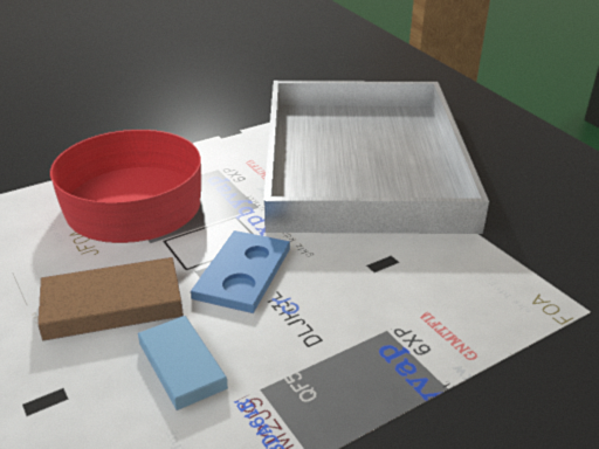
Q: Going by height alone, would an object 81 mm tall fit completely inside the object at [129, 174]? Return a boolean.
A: false
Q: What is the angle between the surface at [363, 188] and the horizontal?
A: 0°
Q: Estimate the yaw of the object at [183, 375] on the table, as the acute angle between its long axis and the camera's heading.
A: 31°
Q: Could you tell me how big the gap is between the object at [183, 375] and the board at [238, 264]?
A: 28 mm
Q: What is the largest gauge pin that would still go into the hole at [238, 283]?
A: 25 mm
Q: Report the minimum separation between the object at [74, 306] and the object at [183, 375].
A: 11 mm
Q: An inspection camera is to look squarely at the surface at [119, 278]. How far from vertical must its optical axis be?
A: 0°
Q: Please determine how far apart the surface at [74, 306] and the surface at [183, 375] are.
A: 105 mm
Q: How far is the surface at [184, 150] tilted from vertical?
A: 3°
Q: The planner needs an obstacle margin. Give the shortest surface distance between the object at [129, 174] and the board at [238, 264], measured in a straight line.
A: 47 mm
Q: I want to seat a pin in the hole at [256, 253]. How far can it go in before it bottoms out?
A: 5 mm
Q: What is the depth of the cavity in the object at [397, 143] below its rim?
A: 28 mm
